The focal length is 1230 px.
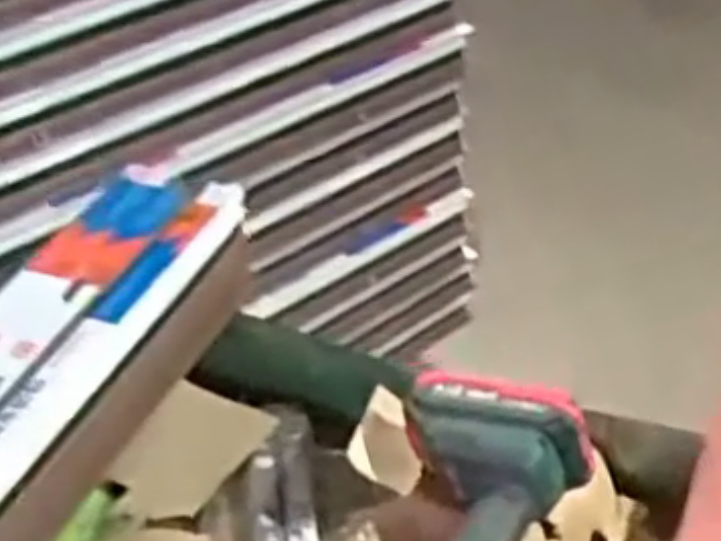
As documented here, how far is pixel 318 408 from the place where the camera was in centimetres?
97.8

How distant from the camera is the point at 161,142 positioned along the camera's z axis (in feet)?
4.64

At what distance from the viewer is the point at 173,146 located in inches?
55.90

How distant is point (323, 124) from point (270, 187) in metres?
0.10

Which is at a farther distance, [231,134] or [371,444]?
[231,134]

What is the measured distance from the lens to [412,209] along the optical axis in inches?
67.81

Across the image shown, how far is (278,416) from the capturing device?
38.22 inches

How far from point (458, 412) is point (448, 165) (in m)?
0.97

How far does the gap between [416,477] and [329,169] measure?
0.82m

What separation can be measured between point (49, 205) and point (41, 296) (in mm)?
496

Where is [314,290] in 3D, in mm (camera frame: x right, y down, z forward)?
(-61, 27, 1683)

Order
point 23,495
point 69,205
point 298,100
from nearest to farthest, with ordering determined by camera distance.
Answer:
point 23,495, point 69,205, point 298,100

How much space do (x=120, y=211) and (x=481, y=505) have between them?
369 millimetres

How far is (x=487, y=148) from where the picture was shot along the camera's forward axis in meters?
1.88

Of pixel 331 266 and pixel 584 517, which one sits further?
pixel 331 266

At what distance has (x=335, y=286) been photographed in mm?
1704

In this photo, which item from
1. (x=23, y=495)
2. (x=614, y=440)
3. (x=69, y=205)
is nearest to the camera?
(x=23, y=495)

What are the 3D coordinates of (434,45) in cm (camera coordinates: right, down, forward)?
(9.8, -29.7, 162.1)

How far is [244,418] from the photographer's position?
982 mm

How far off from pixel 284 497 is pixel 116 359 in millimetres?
166

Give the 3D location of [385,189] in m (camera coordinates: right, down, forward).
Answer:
(0.035, -0.111, 1.687)

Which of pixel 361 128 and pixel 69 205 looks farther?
pixel 361 128

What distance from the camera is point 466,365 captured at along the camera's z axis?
6.474 ft
